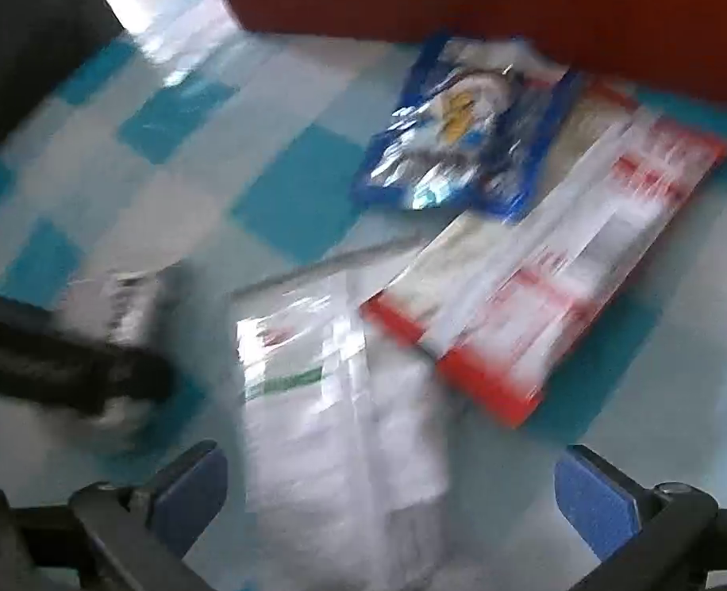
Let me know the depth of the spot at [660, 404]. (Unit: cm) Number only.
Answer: 15.8
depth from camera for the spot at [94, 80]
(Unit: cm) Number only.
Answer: 33.7
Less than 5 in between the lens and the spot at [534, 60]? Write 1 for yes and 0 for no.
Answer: 0
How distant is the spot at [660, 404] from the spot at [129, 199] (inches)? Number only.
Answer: 9.4
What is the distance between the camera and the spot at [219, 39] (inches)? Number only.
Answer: 12.2
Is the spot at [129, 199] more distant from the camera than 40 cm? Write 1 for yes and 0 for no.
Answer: 0
